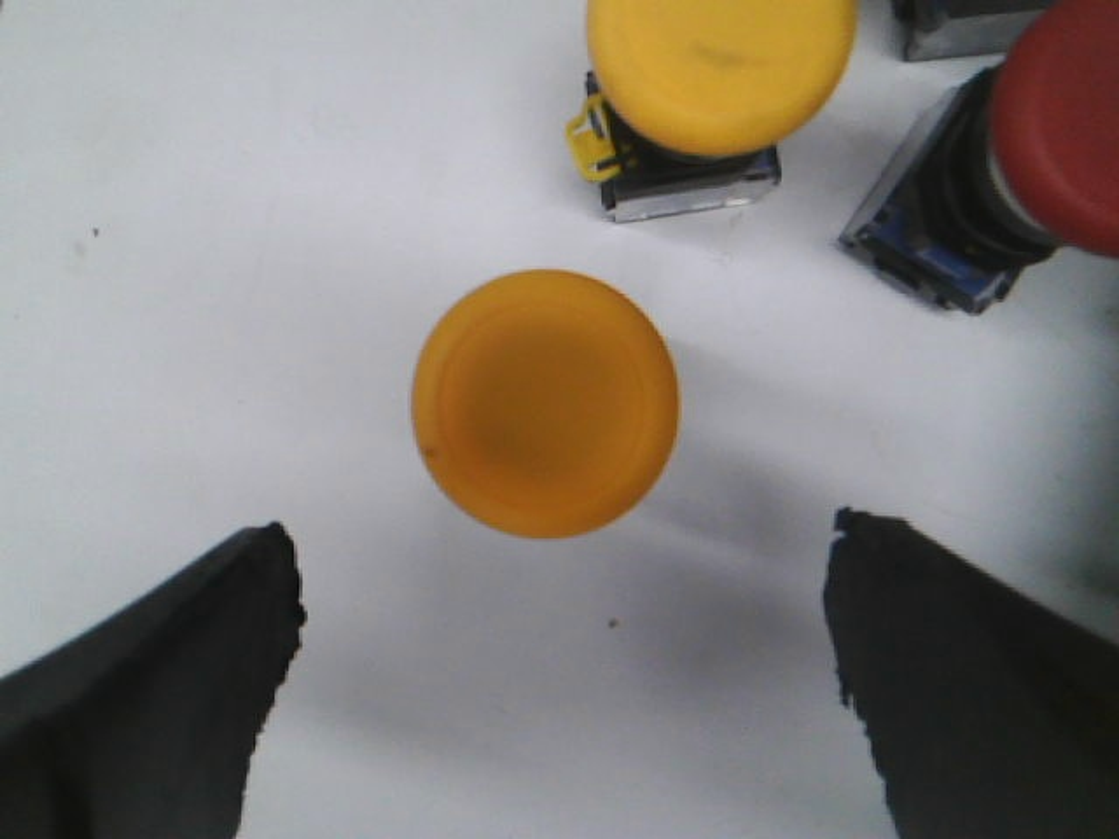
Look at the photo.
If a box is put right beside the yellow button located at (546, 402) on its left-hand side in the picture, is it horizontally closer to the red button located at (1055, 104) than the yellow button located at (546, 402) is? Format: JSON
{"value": "no"}
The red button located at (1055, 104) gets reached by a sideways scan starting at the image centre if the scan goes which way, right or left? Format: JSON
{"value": "right"}
